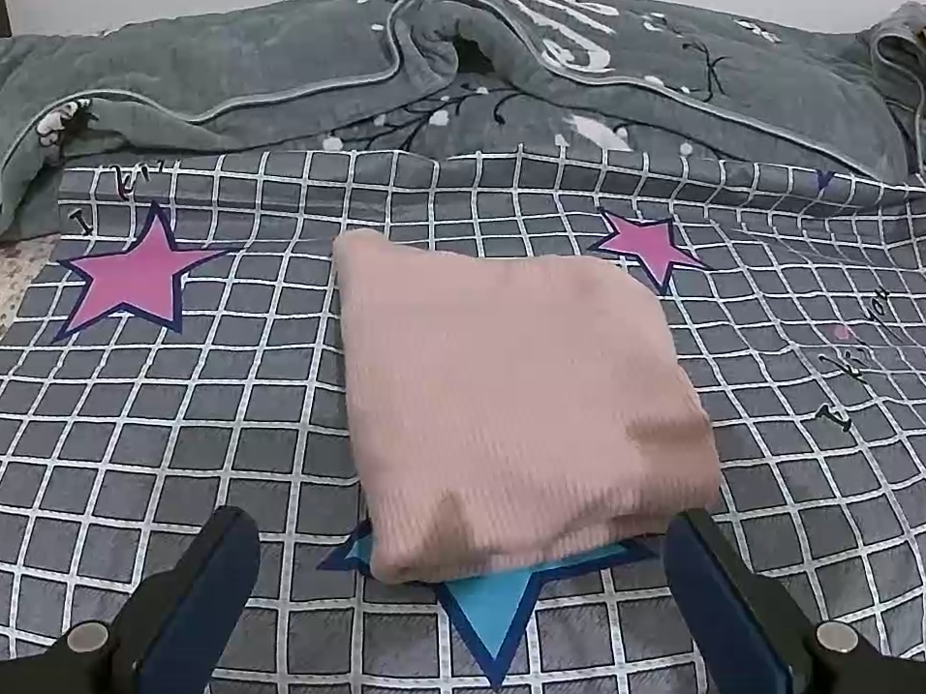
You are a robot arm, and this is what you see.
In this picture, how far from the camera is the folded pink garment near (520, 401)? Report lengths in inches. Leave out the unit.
12.3
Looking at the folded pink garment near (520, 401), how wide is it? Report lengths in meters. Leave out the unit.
0.194
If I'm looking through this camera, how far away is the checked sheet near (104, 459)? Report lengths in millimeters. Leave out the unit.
322
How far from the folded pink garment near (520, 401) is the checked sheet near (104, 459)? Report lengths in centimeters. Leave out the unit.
25.9
